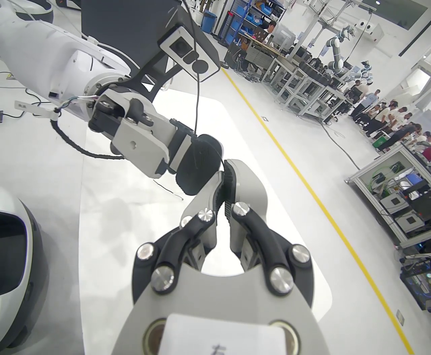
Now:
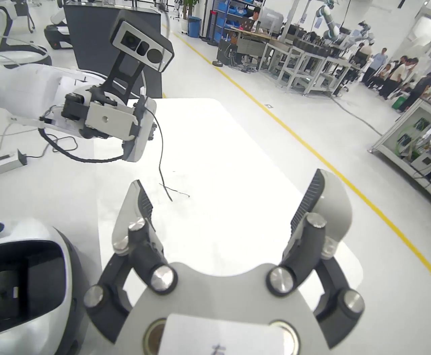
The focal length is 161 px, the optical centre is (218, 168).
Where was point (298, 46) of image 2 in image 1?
[303, 69]
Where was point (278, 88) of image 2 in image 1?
[276, 104]
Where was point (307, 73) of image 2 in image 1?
[305, 96]
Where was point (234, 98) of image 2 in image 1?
[233, 103]
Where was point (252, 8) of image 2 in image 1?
[268, 20]
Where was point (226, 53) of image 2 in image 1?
[235, 57]
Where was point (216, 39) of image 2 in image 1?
[227, 40]
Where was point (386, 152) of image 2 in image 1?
[360, 185]
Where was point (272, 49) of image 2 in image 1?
[278, 65]
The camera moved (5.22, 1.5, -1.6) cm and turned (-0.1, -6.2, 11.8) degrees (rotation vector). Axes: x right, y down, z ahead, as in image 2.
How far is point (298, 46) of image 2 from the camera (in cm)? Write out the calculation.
In image 1: (303, 69)
Lens distortion: too large to triangulate
Depth ≈ 309.3 cm
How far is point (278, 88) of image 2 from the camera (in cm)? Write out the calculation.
In image 1: (276, 104)
Lens distortion: small
Corrected for the turn = (276, 104) rotated by (0.1, 6.2, -11.8) degrees = (281, 88)
Shift in x = 281 - 278 = 3 px, too small to triangulate
Depth ≈ 390.2 cm
